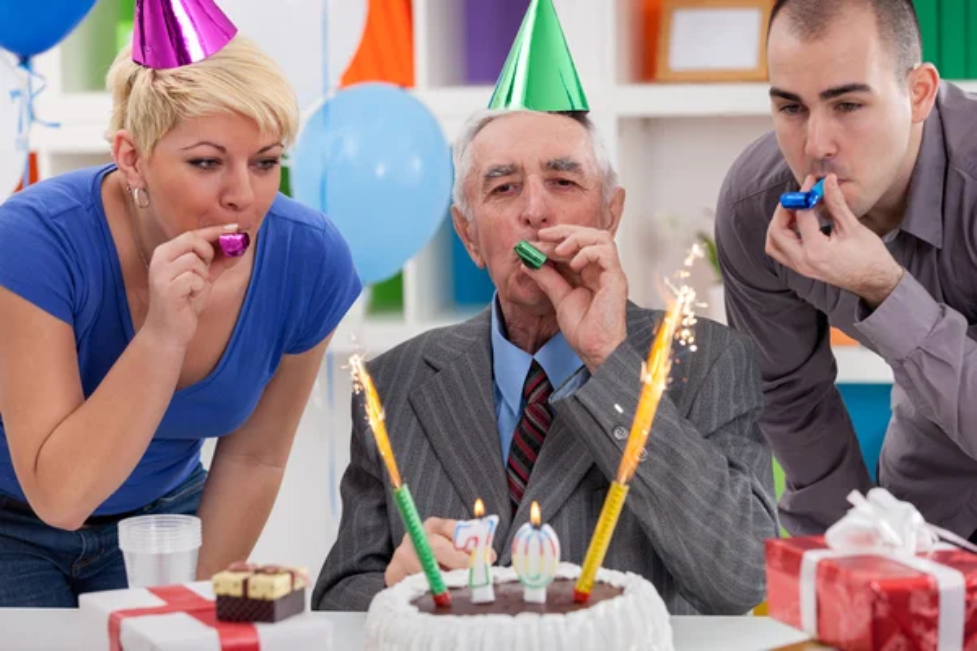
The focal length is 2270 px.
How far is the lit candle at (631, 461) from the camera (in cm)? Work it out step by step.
Edge pixels: (691, 290), (573, 595)
Physical span ≈ 27.8 cm
Span in the image = √((691 - 573)² + (595 - 290)²) = 327 px
Distance from the camera = focal length · physical span / span in the image = 2270 · 27.8 / 327 = 193.0 cm
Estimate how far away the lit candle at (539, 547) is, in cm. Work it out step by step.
Edge pixels: (536, 501), (536, 604)
Physical span ≈ 8.6 cm
Span in the image = 604 - 501 = 103 px
Distance from the camera = focal length · physical span / span in the image = 2270 · 8.6 / 103 = 189.5 cm
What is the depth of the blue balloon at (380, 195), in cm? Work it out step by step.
Edge pixels: (318, 106), (427, 243)
Physical span ≈ 25.4 cm
Span in the image = √((427 - 318)² + (243 - 106)²) = 175 px
Distance from the camera = focal length · physical span / span in the image = 2270 · 25.4 / 175 = 329.5 cm
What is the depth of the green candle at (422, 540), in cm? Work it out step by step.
Edge pixels: (397, 487), (445, 607)
Physical span ≈ 10.9 cm
Span in the image = √((445 - 397)² + (607 - 487)²) = 129 px
Distance from the camera = focal length · physical span / span in the image = 2270 · 10.9 / 129 = 191.8 cm
